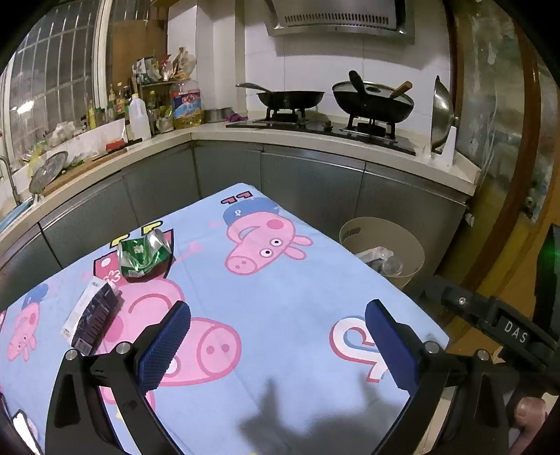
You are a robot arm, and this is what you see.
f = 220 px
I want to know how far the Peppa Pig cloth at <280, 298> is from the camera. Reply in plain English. From the viewpoint of this photo, the Peppa Pig cloth at <280, 298> is 31 centimeters away.
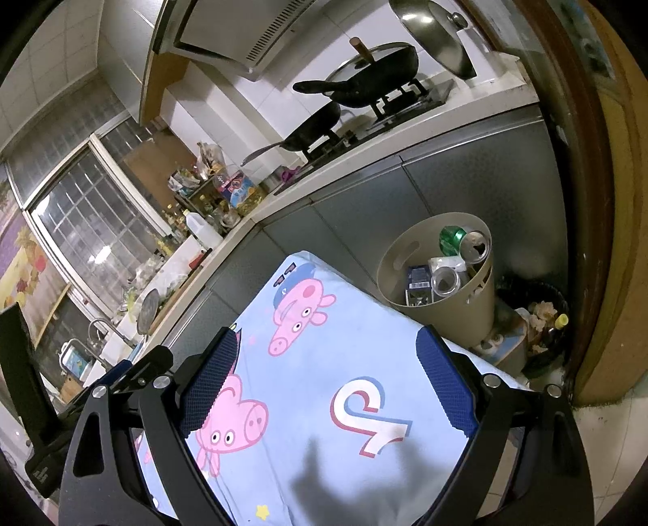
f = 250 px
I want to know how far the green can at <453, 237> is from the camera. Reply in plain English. From the viewpoint of this photo, the green can at <453, 237> is 36 centimeters away.
